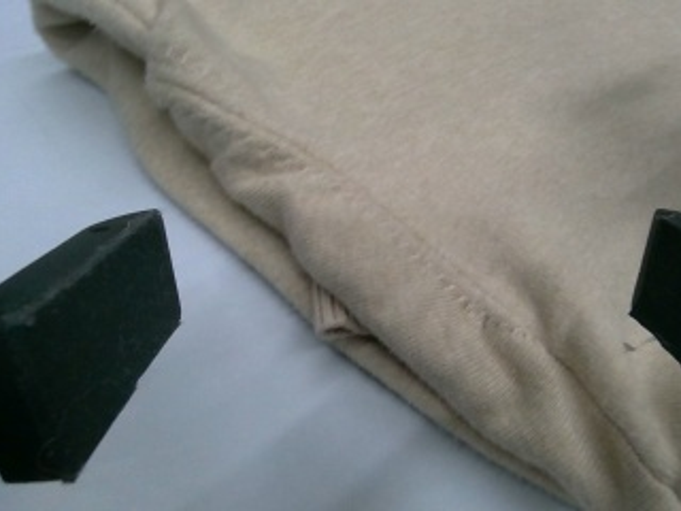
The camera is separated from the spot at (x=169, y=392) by 134 millimetres.
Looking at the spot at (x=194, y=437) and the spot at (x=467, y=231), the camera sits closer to the spot at (x=194, y=437).
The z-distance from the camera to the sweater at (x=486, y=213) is 165 millimetres.
